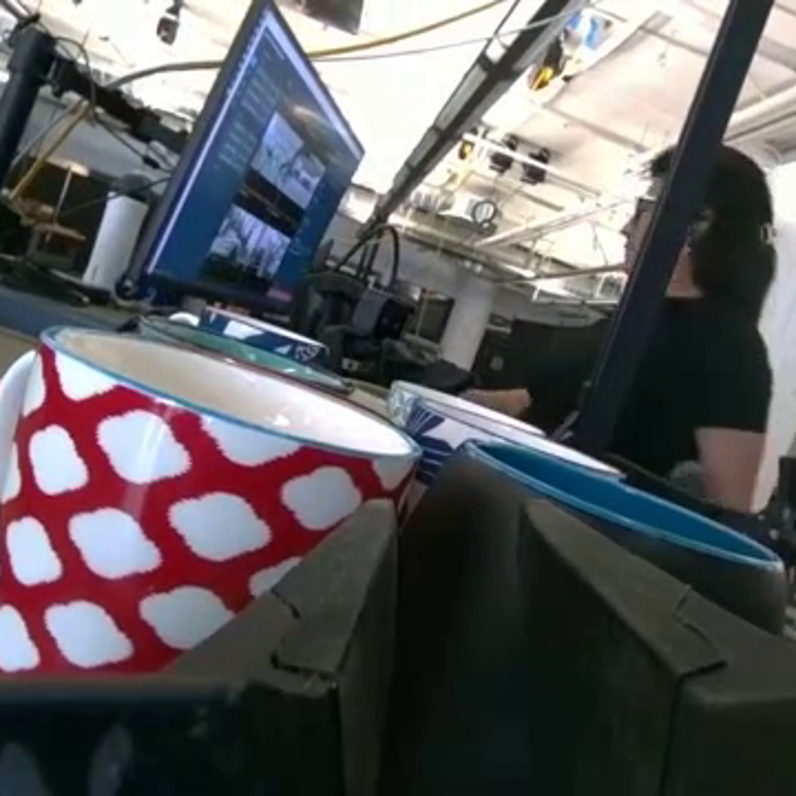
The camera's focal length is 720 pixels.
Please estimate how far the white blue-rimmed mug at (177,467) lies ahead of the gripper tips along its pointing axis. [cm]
1.3
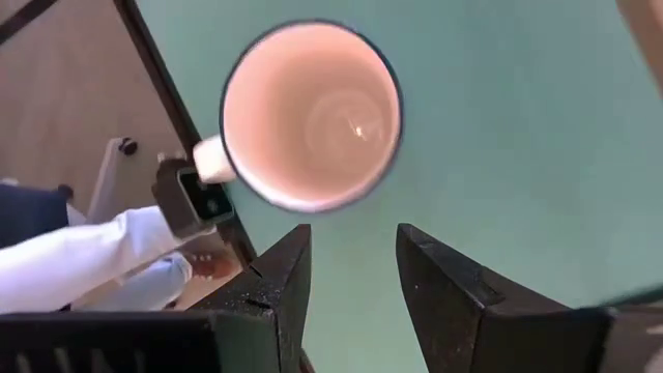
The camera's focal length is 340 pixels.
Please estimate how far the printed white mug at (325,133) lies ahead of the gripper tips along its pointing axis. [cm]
14.4
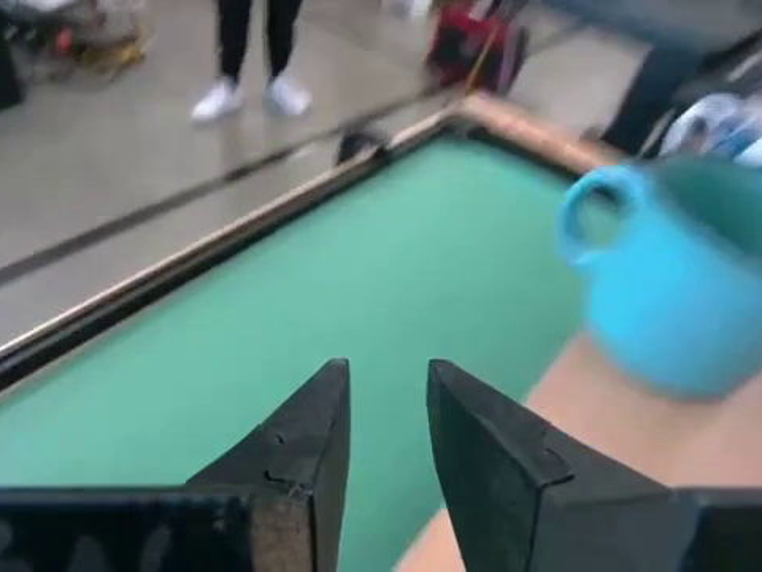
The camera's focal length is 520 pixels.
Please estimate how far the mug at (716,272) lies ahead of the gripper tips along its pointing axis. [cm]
11.7
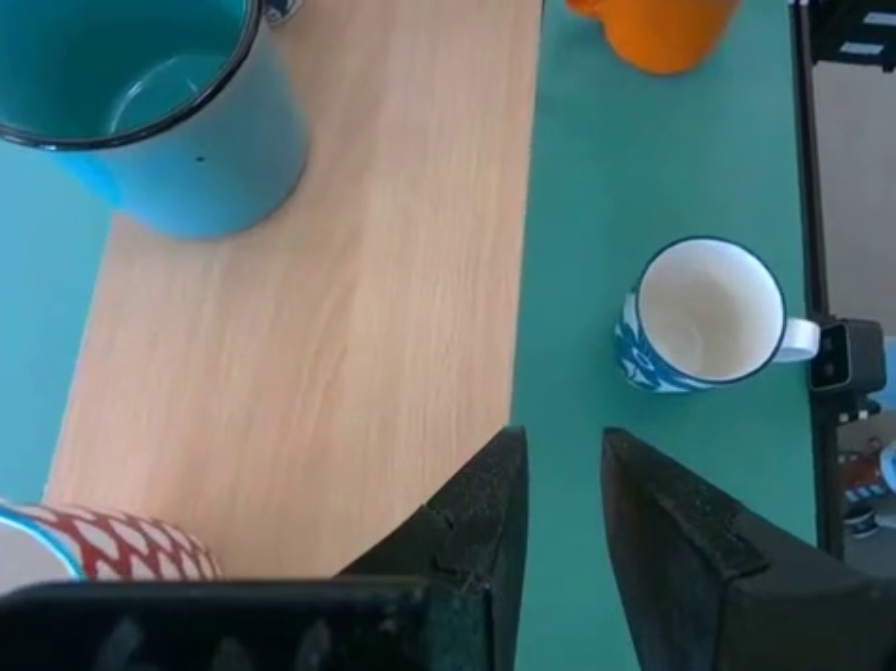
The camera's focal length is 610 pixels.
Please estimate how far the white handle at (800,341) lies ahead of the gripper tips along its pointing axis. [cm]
22.4
